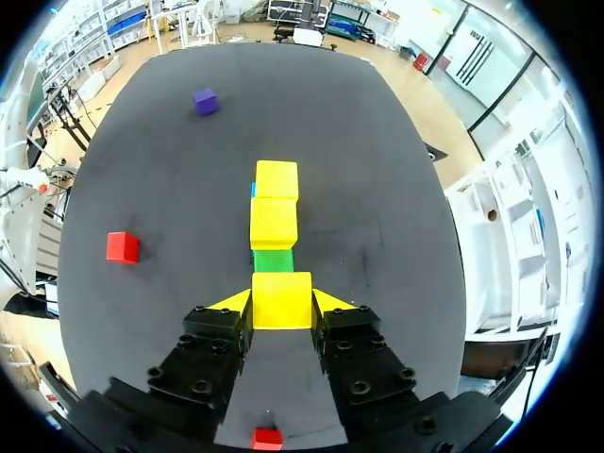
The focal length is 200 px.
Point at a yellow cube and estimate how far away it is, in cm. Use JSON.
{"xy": [274, 221], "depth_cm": 12.9}
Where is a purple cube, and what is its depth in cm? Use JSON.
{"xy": [206, 103], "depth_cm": 24.6}
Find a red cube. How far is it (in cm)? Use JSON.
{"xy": [123, 244], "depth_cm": 15.6}
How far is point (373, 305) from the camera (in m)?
0.206
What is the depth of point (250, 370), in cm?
16.3
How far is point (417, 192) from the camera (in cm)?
27.7
